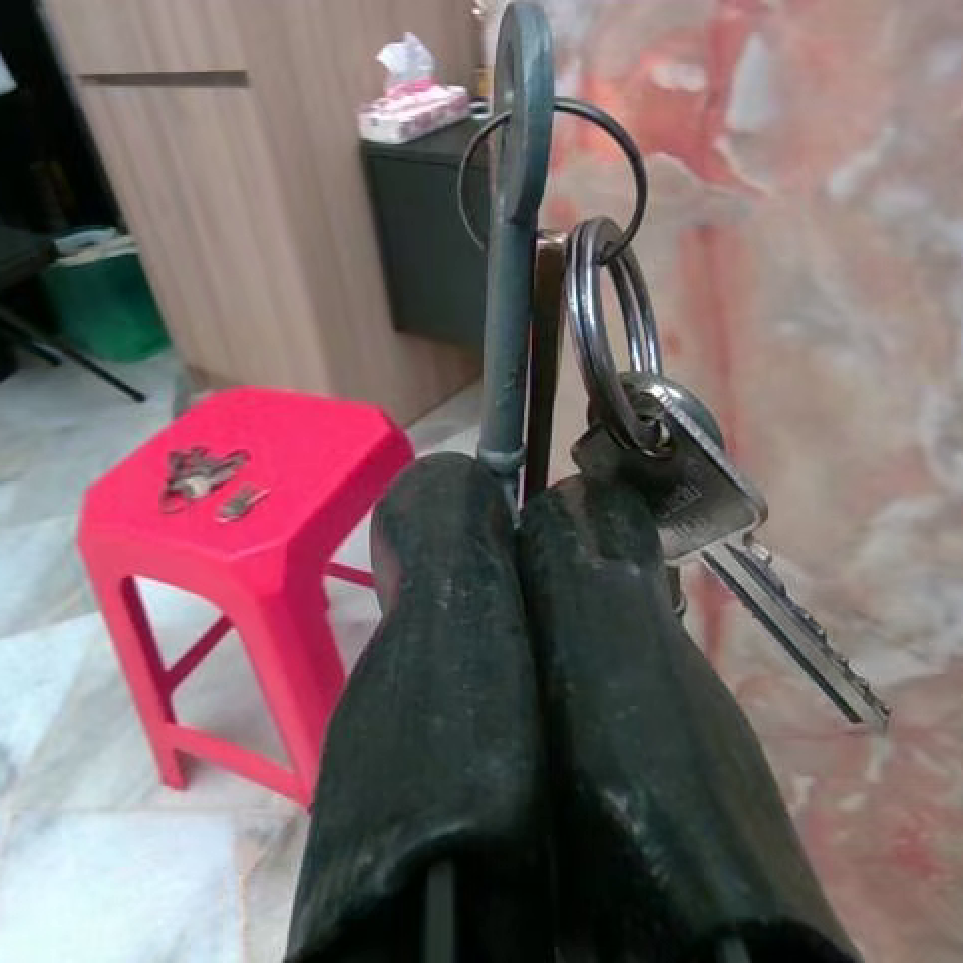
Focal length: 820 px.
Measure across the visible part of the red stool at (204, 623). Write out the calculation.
True size ≈ 50.9 cm
Opposite edges: (160, 775), (273, 392)
Size in pixels = √((273 − 160)² + (775 − 392)²) = 399 px
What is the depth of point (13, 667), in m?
1.268
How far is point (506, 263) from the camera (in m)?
0.096
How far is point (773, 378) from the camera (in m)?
0.379
